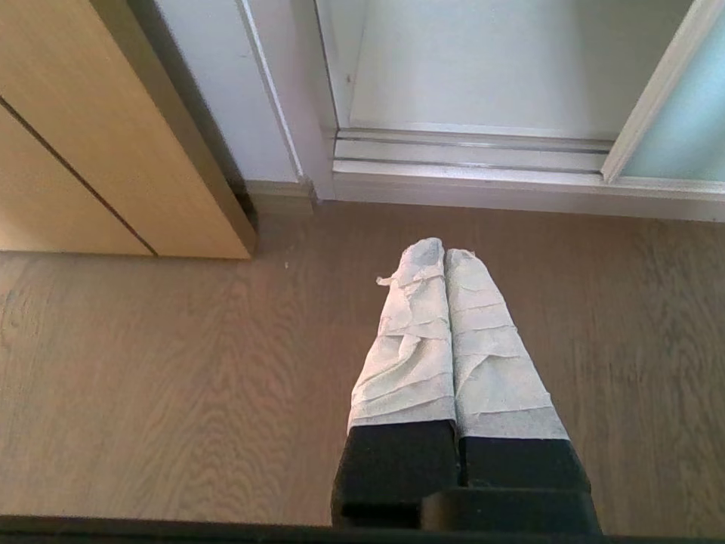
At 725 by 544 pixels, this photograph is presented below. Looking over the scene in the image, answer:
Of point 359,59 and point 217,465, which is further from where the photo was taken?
point 359,59

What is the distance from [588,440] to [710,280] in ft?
1.12

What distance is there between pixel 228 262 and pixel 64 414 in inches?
12.84

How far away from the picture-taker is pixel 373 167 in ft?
2.66

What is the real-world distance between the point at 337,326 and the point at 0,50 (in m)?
0.51

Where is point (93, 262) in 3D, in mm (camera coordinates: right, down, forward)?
(-452, -16, 858)

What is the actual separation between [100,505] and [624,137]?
89.3cm

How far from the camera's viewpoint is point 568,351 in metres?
0.72

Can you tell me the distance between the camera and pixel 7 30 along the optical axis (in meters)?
0.43

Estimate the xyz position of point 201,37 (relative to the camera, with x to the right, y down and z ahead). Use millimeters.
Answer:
(-176, -258, 555)

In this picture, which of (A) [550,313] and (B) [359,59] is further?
(B) [359,59]

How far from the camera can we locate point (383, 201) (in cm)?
86.1

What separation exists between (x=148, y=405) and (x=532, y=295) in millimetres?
607

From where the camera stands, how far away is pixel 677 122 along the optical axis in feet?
2.09

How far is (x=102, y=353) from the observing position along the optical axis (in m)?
0.79

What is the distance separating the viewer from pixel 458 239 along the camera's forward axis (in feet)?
2.67

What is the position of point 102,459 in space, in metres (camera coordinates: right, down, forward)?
(-0.368, 0.266, 0.718)

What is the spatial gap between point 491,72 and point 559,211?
0.919 ft

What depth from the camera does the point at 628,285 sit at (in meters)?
0.76

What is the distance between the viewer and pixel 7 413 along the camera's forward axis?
0.76 metres

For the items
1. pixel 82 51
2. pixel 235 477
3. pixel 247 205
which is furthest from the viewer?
pixel 247 205

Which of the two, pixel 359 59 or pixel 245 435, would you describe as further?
pixel 359 59

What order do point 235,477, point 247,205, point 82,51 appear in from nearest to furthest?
1. point 82,51
2. point 235,477
3. point 247,205
